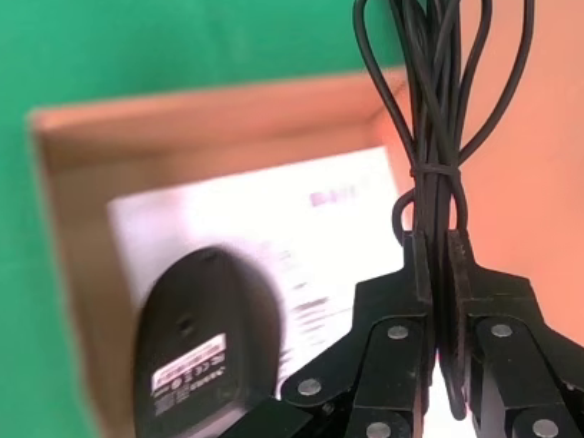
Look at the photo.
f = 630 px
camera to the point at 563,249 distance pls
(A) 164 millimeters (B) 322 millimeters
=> (B) 322 millimeters
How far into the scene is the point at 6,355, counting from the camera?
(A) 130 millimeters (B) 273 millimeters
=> (B) 273 millimeters
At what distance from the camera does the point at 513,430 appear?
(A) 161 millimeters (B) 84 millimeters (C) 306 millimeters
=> (B) 84 millimeters
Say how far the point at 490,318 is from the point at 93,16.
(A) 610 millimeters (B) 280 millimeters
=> (B) 280 millimeters
